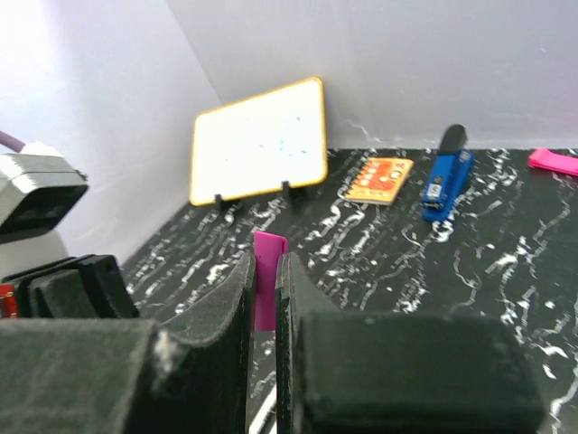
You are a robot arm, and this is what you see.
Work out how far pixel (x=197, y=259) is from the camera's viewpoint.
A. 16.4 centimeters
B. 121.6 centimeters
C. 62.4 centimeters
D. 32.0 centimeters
C
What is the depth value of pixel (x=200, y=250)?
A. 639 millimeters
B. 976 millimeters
A
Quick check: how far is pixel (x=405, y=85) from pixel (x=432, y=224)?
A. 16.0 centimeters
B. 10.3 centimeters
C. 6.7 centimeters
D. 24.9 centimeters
D
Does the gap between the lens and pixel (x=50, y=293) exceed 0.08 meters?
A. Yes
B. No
A
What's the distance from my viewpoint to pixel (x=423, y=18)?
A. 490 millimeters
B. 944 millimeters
A
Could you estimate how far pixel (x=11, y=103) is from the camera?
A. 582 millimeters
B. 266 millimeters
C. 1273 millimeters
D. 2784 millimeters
A
